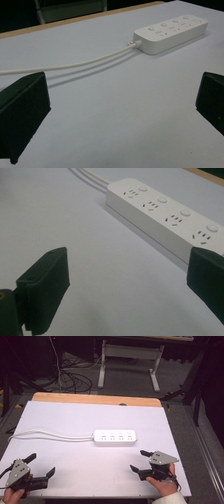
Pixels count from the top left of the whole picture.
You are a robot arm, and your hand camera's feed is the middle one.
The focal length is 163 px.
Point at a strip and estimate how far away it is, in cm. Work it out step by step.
Pixel: (170, 220)
Opposite edges: (107, 191), (222, 254)
Apparent size = √((222 − 107)² + (254 − 191)²) = 131 px
Actual size ≈ 18.6 cm
Distance = focal length × actual size ÷ apparent size = 163 × 18.6 ÷ 131 = 23.1 cm
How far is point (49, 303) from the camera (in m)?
0.072
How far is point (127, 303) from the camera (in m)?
0.171
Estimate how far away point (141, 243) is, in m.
0.233
